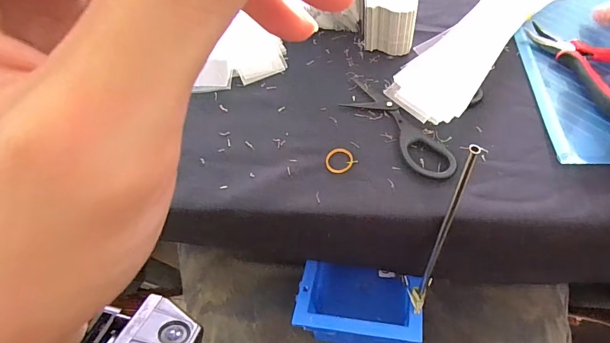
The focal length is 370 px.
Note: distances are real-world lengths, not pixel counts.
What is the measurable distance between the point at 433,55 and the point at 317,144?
0.131m

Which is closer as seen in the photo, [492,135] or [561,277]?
[492,135]

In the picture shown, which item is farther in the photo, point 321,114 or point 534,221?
point 321,114

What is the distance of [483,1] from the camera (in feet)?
1.098

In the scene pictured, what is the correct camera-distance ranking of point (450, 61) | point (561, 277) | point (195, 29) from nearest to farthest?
point (195, 29) → point (450, 61) → point (561, 277)

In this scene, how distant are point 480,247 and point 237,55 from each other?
33.2 cm

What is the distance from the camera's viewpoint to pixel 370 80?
31.5cm

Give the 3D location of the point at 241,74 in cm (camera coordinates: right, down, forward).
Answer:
(-5.7, -8.8, 34.0)

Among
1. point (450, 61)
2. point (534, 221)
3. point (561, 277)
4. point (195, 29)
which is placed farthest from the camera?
point (561, 277)

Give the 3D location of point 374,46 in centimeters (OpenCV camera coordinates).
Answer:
(6.2, -11.3, 32.7)

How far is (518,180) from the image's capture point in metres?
0.257

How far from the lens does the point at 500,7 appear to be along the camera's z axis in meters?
0.327

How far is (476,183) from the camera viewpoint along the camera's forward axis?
0.259m

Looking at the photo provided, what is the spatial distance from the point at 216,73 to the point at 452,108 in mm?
205

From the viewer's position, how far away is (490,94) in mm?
291

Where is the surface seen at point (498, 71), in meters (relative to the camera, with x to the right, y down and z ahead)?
(0.164, -0.085, 0.300)

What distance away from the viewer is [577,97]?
280 mm

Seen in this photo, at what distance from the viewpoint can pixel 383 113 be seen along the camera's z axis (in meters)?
0.298

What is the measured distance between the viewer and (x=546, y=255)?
391mm

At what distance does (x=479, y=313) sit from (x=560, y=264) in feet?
0.340

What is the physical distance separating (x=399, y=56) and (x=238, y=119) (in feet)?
0.501

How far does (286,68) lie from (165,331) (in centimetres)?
24.5
